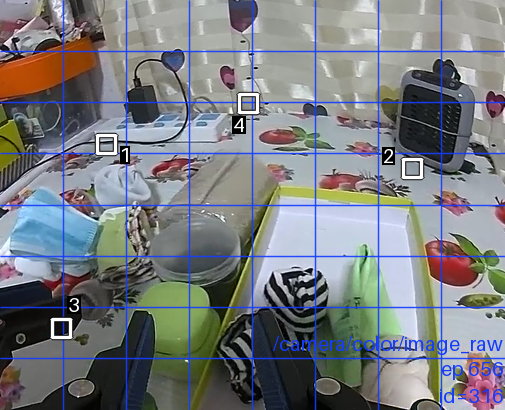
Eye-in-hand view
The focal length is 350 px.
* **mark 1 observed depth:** 61.7cm
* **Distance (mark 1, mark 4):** 28.6cm
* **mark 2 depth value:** 47.3cm
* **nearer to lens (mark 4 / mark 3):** mark 3
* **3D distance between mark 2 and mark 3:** 48.2cm
